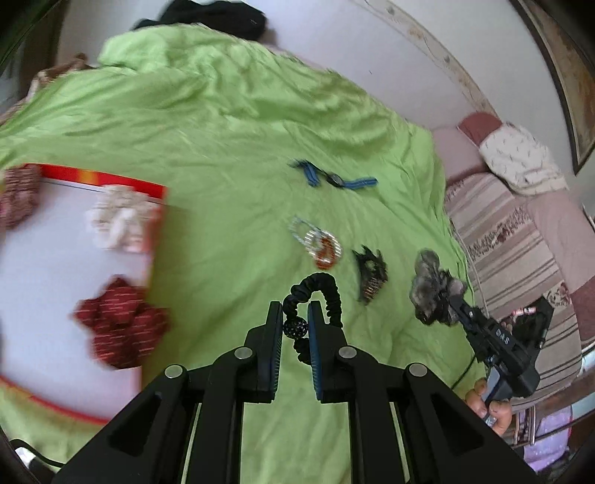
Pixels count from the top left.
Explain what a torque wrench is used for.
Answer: A torque wrench is used to tighten a bolt or nut to a specific torque.
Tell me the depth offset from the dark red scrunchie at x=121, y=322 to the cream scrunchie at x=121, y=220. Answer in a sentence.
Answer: Relative to the dark red scrunchie at x=121, y=322, the cream scrunchie at x=121, y=220 is further back by 3.9 cm.
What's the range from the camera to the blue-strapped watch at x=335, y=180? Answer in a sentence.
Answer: In this image, the depth of the blue-strapped watch at x=335, y=180 is roughly 49.9 cm.
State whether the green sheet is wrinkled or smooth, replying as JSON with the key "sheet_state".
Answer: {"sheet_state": "wrinkled"}
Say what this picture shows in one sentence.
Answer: A black two-fingered gripper is positioned around a black scrunchie above a green sheet with a few small accessories and a red-edged white board on it.
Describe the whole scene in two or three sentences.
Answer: A bed or similar surface is covered with a bright green sheet, with scrunchies and other small accessories spread over it and on a white board with a red rim. A black gripper reaches in from the bottom, and a second gripper held by a hand is at the right, holding a greyish scrunchie. Striped and pinkish fabrics lie along the right side next to a pale wall.
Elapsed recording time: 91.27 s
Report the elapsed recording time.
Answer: 91.27 seconds
